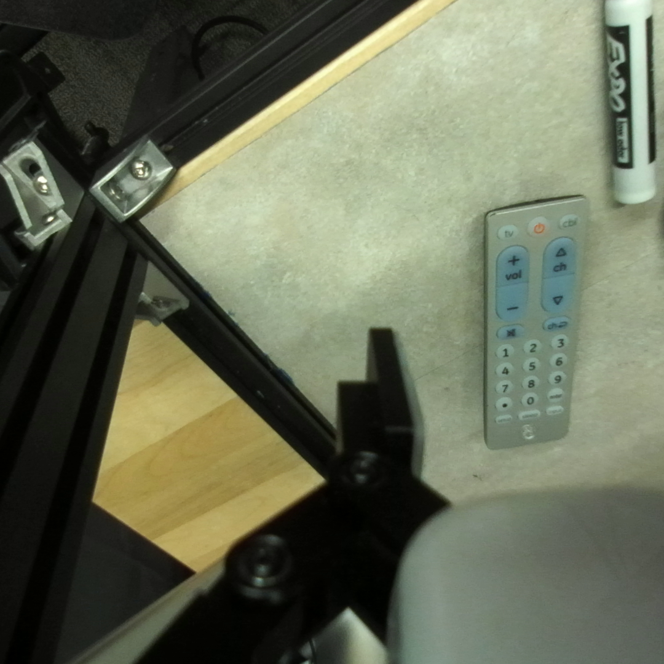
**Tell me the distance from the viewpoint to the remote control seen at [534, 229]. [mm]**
307

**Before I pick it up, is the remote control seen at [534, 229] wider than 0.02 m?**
Yes.

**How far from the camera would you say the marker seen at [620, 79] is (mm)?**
275

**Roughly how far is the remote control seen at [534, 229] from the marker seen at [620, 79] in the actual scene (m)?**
0.07

